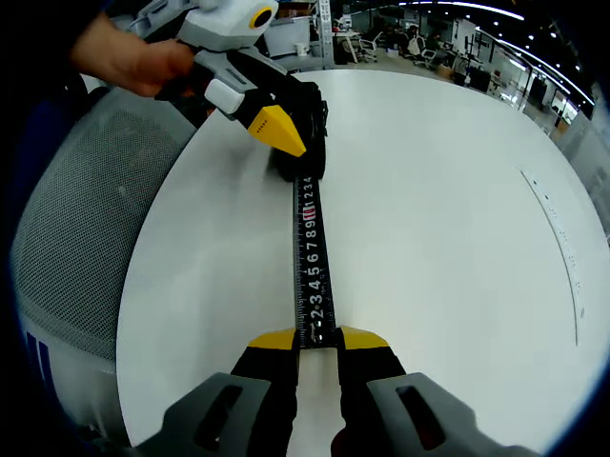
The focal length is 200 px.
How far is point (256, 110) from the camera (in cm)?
13.1
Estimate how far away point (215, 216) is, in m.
0.190
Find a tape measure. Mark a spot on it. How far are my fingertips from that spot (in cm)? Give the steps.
Where the fingertips would meet: pixel (318, 326), depth ≈ 12.5 cm
Tape measure: pixel (316, 327), depth ≈ 11.3 cm
Forward = object depth - fingertip depth = 11.3 - 12.5 = -1.2 cm
Right of the fingertips ≈ -0.1 cm
Down from the fingertips ≈ -0.5 cm
Straight-line distance = √(forward² + right² + down²) = √((-1.2)² + (-0.1)² + (-0.5)²) = 1.3 cm
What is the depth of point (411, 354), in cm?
11.2
